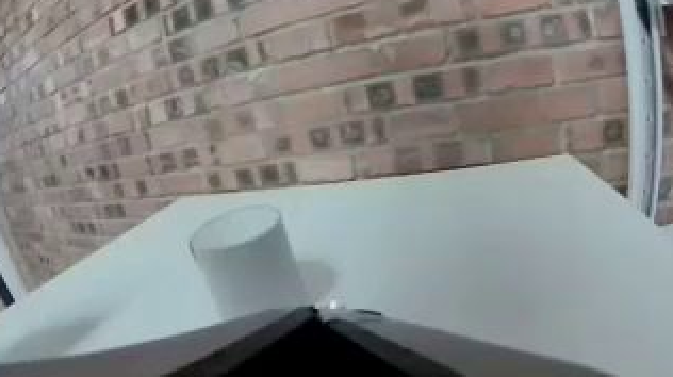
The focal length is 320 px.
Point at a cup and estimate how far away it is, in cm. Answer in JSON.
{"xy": [243, 258], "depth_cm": 24.1}
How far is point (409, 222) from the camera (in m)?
0.396
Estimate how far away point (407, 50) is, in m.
0.509
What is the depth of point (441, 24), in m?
0.480
